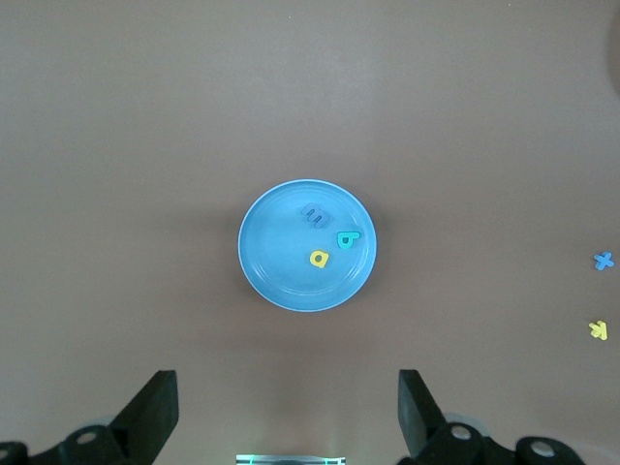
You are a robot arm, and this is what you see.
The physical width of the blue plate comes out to 0.20 meters.
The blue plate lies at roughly 0.55 meters from the camera.
